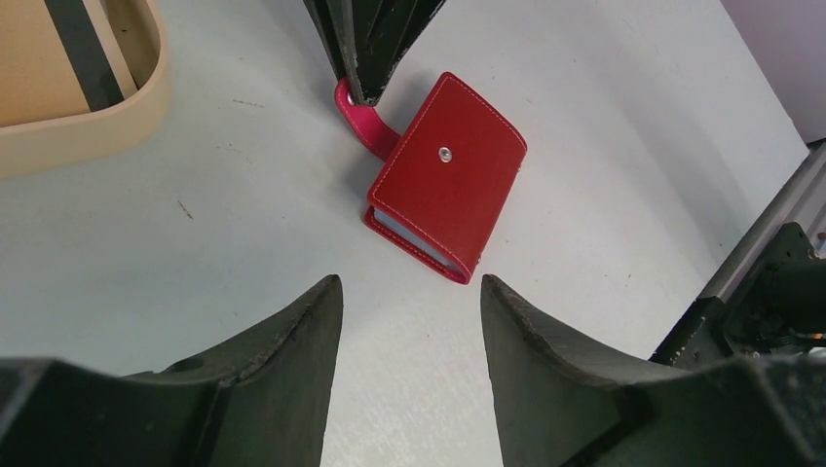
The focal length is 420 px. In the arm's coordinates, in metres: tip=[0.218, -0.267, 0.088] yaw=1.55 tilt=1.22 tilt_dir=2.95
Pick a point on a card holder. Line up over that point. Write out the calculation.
Card holder: at (437, 195)
Spot straight below the gripper: (346, 310)
Error right in the picture ≈ 0.040 m
Error up in the picture ≈ 0.062 m
Picture right, in the arm's axes = (cos(yaw), sin(yaw)) = (cos(1.55), sin(1.55)) = (0.021, 1.000)
Picture up, in the arm's axes = (-sin(yaw), cos(yaw)) = (-1.000, 0.021)
Move = error right * picture right + error up * picture up = 0.040 * (0.021, 1.000) + 0.062 * (-1.000, 0.021) = (-0.061, 0.041) m
Goal = tip + move = (0.218, -0.267) + (-0.061, 0.041) = (0.157, -0.226) m
Length of the move = sqrt((-0.061)^2 + 0.041^2) = 0.073 m
Lined up to begin with (within 0.02 m)? 0.073 >= 0.02, so no
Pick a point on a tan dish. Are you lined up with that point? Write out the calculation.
Tan dish: at (50, 143)
Spot straight below the gripper: (346, 310)
Error right in the picture ≈ -0.127 m
Error up in the picture ≈ 0.052 m
Picture right, in the arm's axes = (cos(yaw), sin(yaw)) = (cos(1.55), sin(1.55)) = (0.021, 1.000)
Picture up, in the arm's axes = (-sin(yaw), cos(yaw)) = (-1.000, 0.021)
Move = error right * picture right + error up * picture up = -0.127 * (0.021, 1.000) + 0.052 * (-1.000, 0.021) = (-0.055, -0.126) m
Goal = tip + move = (0.218, -0.267) + (-0.055, -0.126) = (0.163, -0.393) m
Length of the move = sqrt((-0.055)^2 + (-0.126)^2) = 0.137 m
Lined up (within 0.02 m)? 0.137 >= 0.02, so no
